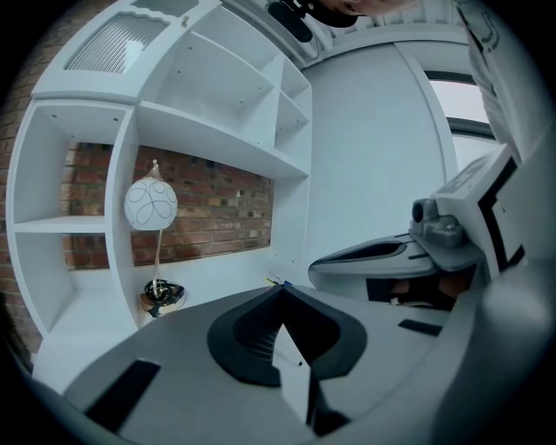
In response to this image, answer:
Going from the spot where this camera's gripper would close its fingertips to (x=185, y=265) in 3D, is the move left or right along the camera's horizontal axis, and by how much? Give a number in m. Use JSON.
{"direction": "left", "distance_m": 0.384}

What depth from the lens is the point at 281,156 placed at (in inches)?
18.91

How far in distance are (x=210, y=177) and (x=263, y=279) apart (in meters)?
0.531

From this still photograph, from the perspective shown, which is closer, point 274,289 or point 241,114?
point 274,289

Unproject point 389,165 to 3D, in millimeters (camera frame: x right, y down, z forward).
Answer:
(641, -313, 605)

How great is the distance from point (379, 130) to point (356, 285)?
0.992 m

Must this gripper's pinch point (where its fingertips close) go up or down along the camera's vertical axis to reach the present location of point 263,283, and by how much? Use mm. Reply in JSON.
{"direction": "down", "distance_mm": 215}

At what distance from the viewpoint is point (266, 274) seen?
0.600 m

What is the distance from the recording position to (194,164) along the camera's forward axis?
50.2cm

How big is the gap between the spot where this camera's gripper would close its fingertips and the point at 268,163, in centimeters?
52.3

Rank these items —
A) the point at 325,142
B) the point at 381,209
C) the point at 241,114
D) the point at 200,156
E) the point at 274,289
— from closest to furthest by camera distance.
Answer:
the point at 274,289
the point at 200,156
the point at 241,114
the point at 381,209
the point at 325,142

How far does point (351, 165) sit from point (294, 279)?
27.72 inches

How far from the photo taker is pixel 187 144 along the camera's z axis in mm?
350

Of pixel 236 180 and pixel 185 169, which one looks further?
pixel 236 180

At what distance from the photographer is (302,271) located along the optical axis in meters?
0.656

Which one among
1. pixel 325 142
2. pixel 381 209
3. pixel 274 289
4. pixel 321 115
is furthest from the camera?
pixel 321 115

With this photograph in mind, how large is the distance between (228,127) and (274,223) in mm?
582

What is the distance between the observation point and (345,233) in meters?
0.597

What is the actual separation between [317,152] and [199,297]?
0.865 metres

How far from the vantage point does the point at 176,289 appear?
12.20 inches

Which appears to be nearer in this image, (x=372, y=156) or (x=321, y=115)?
(x=372, y=156)

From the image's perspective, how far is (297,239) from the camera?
706 mm

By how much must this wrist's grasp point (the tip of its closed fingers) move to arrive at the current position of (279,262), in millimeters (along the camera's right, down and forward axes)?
(-11, 206, 660)

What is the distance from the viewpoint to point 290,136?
2.313ft

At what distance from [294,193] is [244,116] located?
46.9 centimetres

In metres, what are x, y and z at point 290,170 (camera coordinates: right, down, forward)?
(0.052, -0.235, 0.616)

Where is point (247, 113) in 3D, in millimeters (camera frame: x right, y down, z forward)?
(-155, -502, 515)
